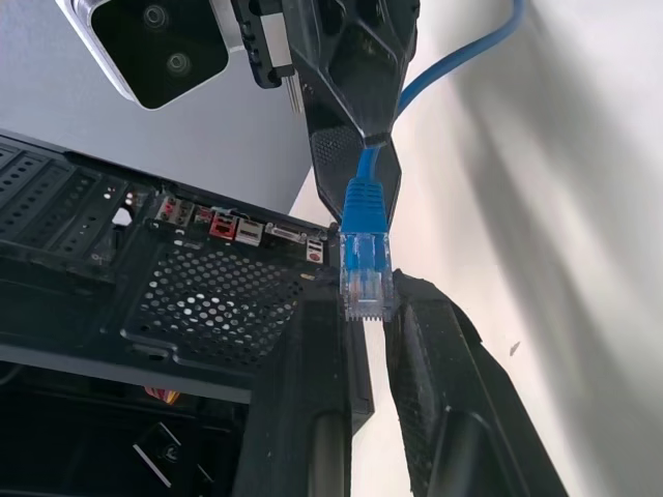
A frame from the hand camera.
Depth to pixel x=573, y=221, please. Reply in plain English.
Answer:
Pixel x=573, y=221 has a depth from the camera of 15 cm.
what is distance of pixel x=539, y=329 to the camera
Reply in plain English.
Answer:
Pixel x=539, y=329 sits 15 cm from the camera.
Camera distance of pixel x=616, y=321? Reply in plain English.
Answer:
Looking through the camera, pixel x=616, y=321 is about 13 cm away.
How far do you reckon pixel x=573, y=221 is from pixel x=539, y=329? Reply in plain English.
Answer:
The Euclidean distance from pixel x=573, y=221 to pixel x=539, y=329 measures 4 cm.
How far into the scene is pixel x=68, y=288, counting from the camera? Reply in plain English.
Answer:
Measured from the camera, pixel x=68, y=288 is 24 cm away.
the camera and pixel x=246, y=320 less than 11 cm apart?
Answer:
no
